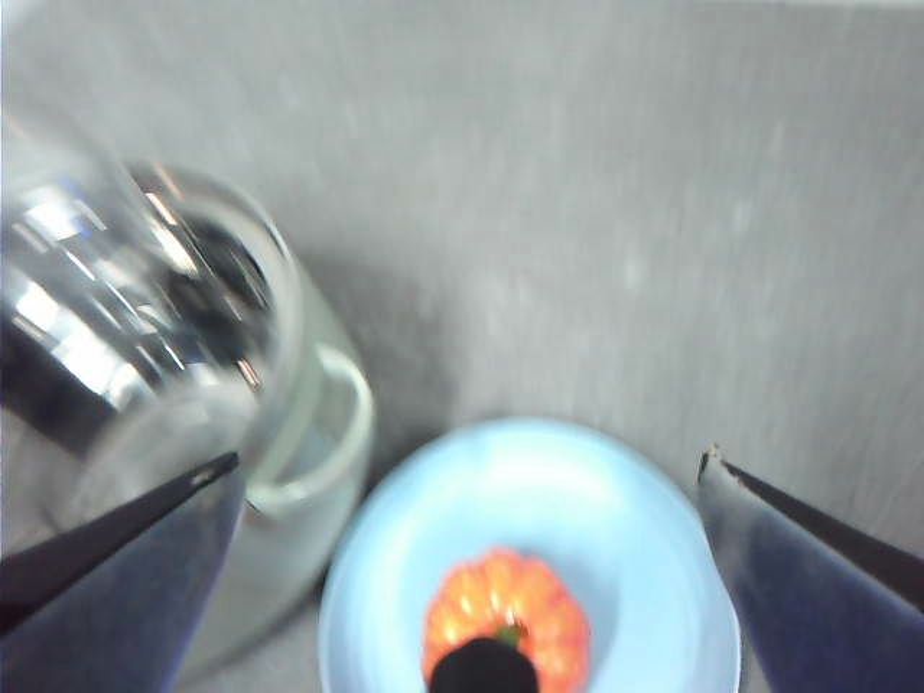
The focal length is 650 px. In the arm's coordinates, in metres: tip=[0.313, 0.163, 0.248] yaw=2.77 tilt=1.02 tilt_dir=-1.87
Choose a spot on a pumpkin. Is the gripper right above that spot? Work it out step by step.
Pumpkin: at (506, 625)
Where the gripper would land: (521, 685)
Offset right in the picture ≈ -0.004 m
Offset up in the picture ≈ 0.012 m
Picture right, in the arm's axes = (cos(yaw), sin(yaw)) = (cos(2.77), sin(2.77)) = (-0.932, 0.363)
Picture up, in the arm's axes = (-sin(yaw), cos(yaw)) = (-0.363, -0.932)
Move = offset right × picture right + offset up × picture up = -0.004 × (-0.932, 0.363) + 0.012 × (-0.363, -0.932) = (-0.001, -0.013) m
Goal = tip + move = (0.313, 0.163) + (-0.001, -0.013) = (0.312, 0.150) m
Distance to move = √((-0.001)² + (-0.013)²) = 0.013 m
Lined up (within 0.02 m)? 0.013 < 0.02, so yes
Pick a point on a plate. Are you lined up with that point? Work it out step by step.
Plate: at (634, 506)
Where the gripper would land: (521, 685)
Offset right in the picture ≈ 0.064 m
Offset up in the picture ≈ 0.083 m
Picture right, in the arm's axes = (cos(yaw), sin(yaw)) = (cos(2.77), sin(2.77)) = (-0.932, 0.363)
Picture up, in the arm's axes = (-sin(yaw), cos(yaw)) = (-0.363, -0.932)
Move = offset right × picture right + offset up × picture up = 0.064 × (-0.932, 0.363) + 0.083 × (-0.363, -0.932) = (-0.090, -0.054) m
Goal = tip + move = (0.313, 0.163) + (-0.090, -0.054) = (0.223, 0.109) m
Distance to move = √((-0.090)² + (-0.054)²) = 0.105 m
Lined up (within 0.02 m)? 0.105 ≥ 0.02, so no
